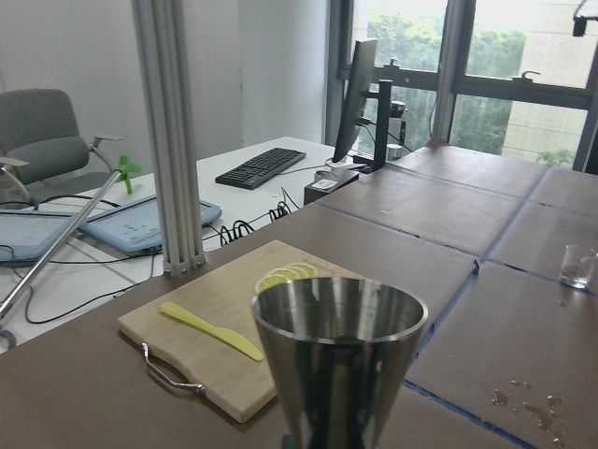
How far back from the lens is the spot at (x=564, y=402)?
49.6cm.
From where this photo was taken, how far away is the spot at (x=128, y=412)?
46.3cm.
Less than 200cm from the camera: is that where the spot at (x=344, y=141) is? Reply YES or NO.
YES.
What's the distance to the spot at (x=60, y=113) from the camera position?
224.8cm.
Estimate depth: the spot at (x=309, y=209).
97.2cm.
